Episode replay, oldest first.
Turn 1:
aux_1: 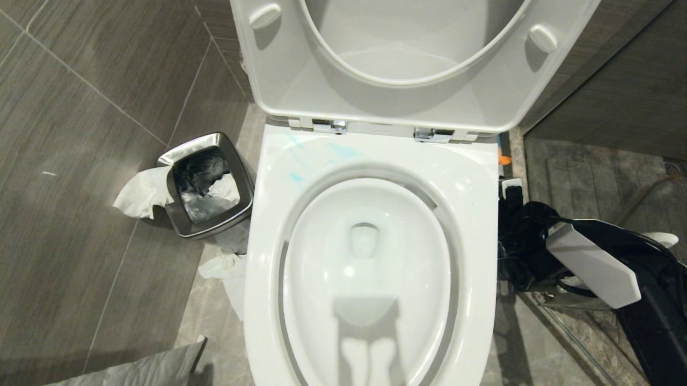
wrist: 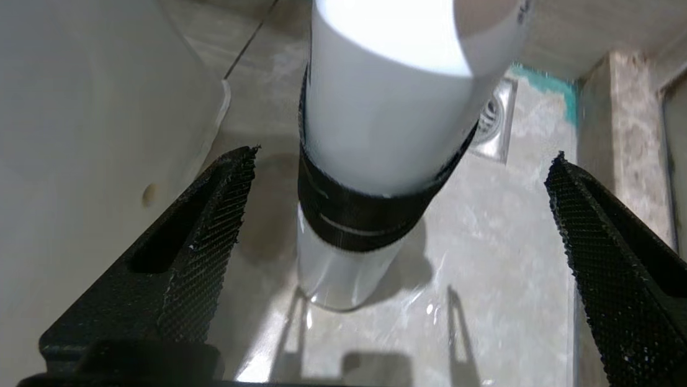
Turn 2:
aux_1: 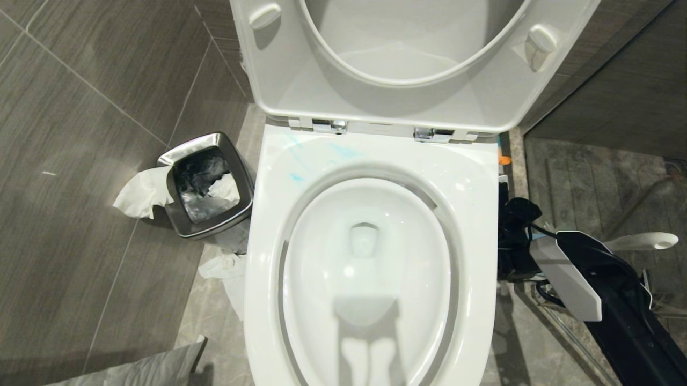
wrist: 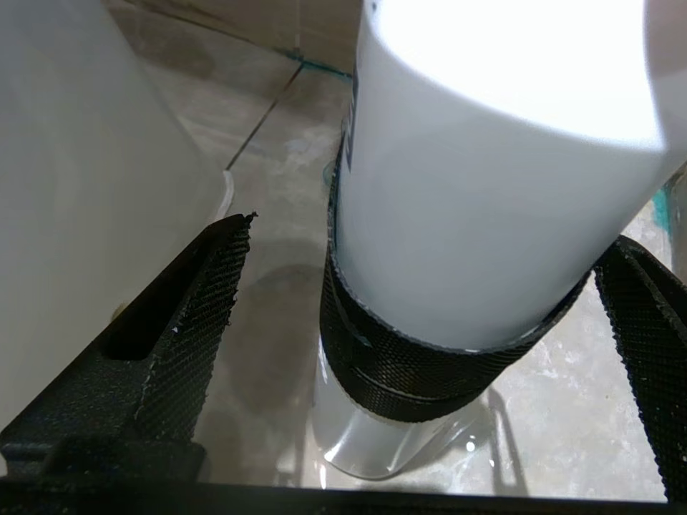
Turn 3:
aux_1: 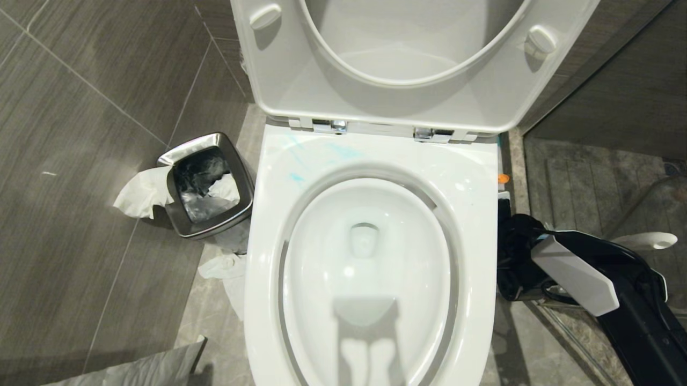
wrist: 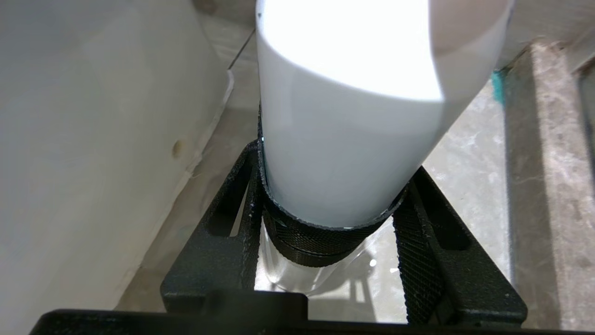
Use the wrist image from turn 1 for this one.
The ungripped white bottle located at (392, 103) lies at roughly 96 millimetres from the camera.
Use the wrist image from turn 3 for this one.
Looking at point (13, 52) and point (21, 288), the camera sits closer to point (13, 52).
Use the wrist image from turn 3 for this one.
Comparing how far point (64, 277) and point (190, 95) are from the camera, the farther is point (190, 95).
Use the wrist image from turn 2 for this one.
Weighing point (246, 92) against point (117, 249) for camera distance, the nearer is point (117, 249).
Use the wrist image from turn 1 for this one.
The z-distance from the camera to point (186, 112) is 310 millimetres.
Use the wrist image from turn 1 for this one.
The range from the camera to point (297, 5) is 451 millimetres.
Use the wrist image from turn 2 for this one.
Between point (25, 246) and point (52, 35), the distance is 79 millimetres.
